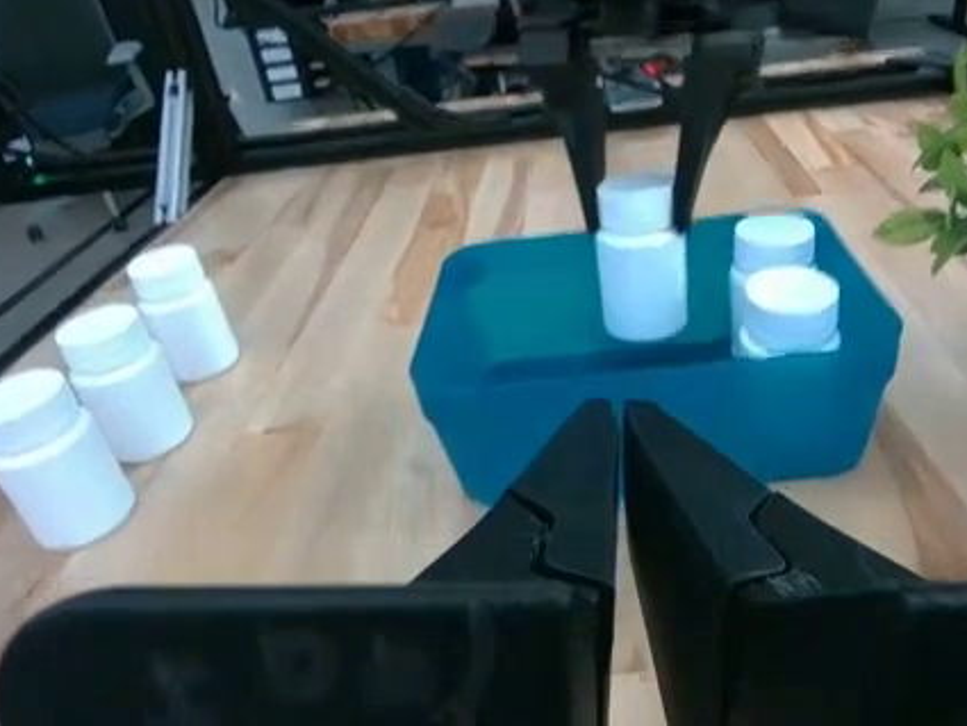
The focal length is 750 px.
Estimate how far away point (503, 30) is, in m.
0.33
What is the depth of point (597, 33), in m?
0.32
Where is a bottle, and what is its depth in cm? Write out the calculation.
Pixel: (124, 383)
Endpoints: (86, 312), (162, 452)
Span in the image = sqrt((162 - 86)^2 + (452 - 312)^2) = 159 px
Real span ≈ 7.7 cm
Depth = focal length * real span / span in the image = 750 * 7.7 / 159 = 36.3 cm
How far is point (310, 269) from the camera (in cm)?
54.4
